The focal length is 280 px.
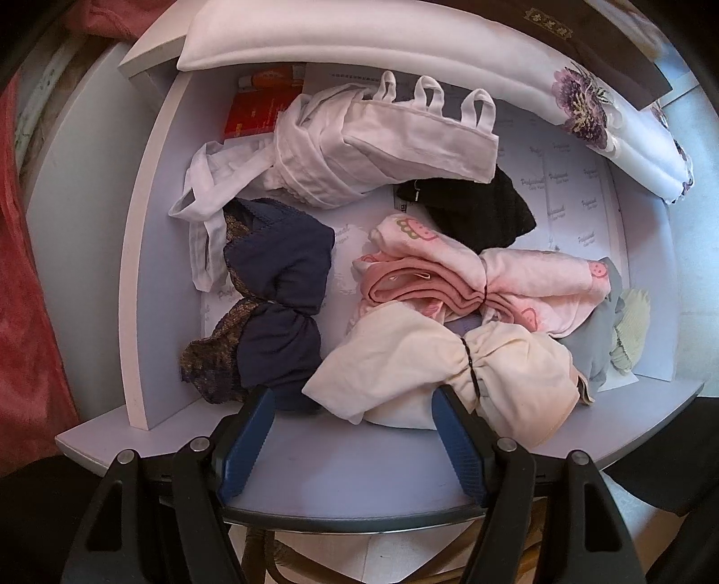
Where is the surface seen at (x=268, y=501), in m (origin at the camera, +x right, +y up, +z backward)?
(-0.033, -0.074, -0.084)

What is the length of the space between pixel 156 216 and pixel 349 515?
0.171 meters

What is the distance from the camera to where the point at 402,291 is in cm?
15.4

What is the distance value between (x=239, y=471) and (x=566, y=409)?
13.4 centimetres

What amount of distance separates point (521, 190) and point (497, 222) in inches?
2.33

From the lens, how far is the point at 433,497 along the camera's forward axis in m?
0.087

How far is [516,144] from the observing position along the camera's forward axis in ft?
0.600

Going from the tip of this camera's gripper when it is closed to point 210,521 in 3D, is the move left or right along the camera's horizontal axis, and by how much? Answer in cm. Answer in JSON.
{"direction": "left", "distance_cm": 3.4}

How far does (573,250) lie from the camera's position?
18.3 centimetres

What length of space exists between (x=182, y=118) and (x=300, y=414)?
0.202 meters

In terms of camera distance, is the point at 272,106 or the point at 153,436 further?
the point at 272,106

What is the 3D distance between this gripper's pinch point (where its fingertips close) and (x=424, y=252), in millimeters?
80

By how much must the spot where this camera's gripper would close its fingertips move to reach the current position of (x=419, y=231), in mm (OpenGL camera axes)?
(38, 79, -20)

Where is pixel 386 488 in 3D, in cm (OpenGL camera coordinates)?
(1.3, -7.4, -9.6)

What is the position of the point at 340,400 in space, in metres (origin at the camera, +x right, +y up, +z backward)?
(-0.006, -0.042, -0.120)

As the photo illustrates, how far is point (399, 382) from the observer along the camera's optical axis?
0.378 ft

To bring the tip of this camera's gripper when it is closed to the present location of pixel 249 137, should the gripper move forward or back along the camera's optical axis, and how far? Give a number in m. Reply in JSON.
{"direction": "forward", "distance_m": 0.047}

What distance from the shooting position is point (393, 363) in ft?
0.380

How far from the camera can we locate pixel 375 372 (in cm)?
11.7

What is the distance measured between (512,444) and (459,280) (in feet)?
0.330

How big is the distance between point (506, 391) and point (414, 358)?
0.146ft

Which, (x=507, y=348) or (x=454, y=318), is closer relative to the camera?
(x=507, y=348)

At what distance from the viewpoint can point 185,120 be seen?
0.122 meters

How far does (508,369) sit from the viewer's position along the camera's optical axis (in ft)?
0.343
